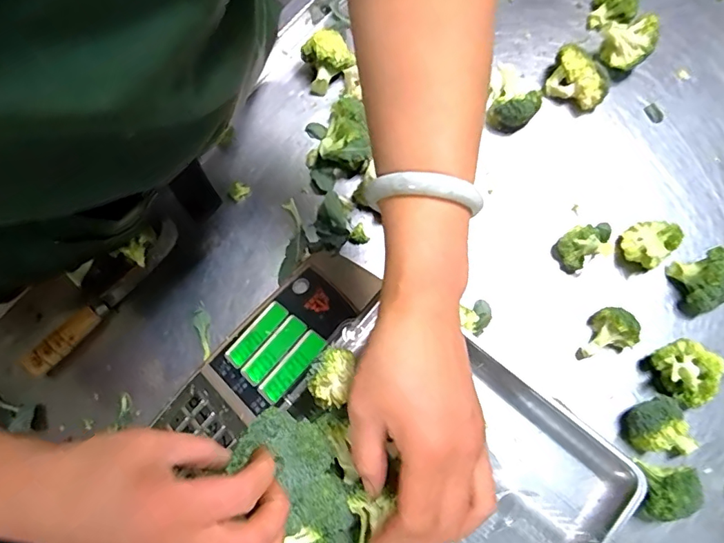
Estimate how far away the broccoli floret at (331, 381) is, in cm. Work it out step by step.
Endpoints: (331, 345), (331, 407)
Actual size ≈ 4.1 cm
Apparent size = 407 - 345 = 62 px
Focal length ≈ 500 px
Distance = focal length · actual size / apparent size = 500 · 4.1 / 62 = 33.1 cm
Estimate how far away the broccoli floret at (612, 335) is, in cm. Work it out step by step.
Endpoints: (576, 353), (639, 340)
Actual size ≈ 6.4 cm
Apparent size = √((639 - 576)² + (353 - 340)²) = 64 px
Distance = focal length · actual size / apparent size = 500 · 6.4 / 64 = 50.0 cm
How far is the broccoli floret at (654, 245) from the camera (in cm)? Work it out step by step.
Endpoints: (617, 241), (682, 241)
Actual size ≈ 6.6 cm
Apparent size = 682 - 617 = 65 px
Distance = focal length · actual size / apparent size = 500 · 6.6 / 65 = 50.8 cm
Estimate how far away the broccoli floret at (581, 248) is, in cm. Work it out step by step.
Endpoints: (555, 259), (610, 225)
Actual size ≈ 6.6 cm
Apparent size = √((610 - 555)² + (259 - 225)²) = 65 px
Distance = focal length · actual size / apparent size = 500 · 6.6 / 65 = 50.8 cm
